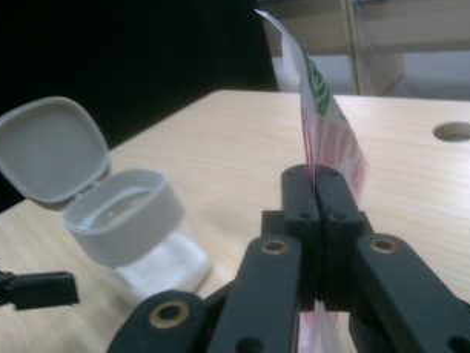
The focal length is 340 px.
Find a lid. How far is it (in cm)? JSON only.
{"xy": [46, 148], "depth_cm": 25.9}
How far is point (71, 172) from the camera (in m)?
0.28
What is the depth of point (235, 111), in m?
0.63
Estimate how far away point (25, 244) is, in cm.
43.3
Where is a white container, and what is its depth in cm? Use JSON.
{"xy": [125, 218], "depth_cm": 22.9}
